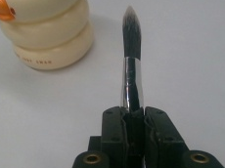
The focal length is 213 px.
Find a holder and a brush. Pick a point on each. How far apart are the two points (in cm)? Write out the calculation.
Holder: pixel (41, 33), depth ≈ 21.8 cm
Brush: pixel (132, 67), depth ≈ 8.9 cm
Gap in the image plane ≈ 10.3 cm
Depth gap = 21.8 - 8.9 = 12.9 cm
Distance = sqrt(gap in the image plane^2 + depth gap^2) = sqrt(10.3^2 + 12.9^2) = 16.5 cm
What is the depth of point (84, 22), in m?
0.24
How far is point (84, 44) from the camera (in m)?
0.26
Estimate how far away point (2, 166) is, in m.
0.20
